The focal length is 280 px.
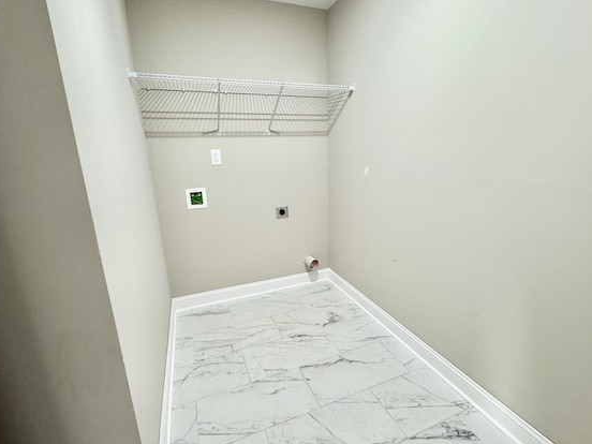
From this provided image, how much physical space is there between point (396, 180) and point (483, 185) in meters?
0.51

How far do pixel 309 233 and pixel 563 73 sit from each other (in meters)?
1.81

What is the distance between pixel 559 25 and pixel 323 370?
1.74 m

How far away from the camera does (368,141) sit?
1839 millimetres

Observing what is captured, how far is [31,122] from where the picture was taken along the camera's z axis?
563mm

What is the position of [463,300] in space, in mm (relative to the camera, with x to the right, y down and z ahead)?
(808, 379, 1342)

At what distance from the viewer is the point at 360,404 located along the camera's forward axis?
134cm

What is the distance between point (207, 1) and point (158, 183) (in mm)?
1223

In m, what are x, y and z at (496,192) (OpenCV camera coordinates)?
(0.82, -0.12, 1.14)

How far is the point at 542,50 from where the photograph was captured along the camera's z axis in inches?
36.8

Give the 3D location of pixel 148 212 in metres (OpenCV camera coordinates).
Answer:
(-0.80, -0.05, 1.52)

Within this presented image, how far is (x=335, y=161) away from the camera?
2261 millimetres

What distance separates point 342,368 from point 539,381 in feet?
2.83

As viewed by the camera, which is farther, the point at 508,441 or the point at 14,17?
the point at 508,441

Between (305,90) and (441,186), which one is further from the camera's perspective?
(305,90)

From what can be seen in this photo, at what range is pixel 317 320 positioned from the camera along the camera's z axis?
6.58ft

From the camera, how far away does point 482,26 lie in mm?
1104

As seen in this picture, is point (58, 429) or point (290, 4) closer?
point (58, 429)

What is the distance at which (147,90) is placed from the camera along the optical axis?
70.7 inches

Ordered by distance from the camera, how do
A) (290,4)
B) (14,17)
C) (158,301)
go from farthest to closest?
(290,4), (158,301), (14,17)

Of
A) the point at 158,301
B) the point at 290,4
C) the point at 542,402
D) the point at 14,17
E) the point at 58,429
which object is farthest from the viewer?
the point at 290,4

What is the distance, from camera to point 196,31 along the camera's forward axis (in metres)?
1.81

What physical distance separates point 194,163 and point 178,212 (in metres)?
0.37
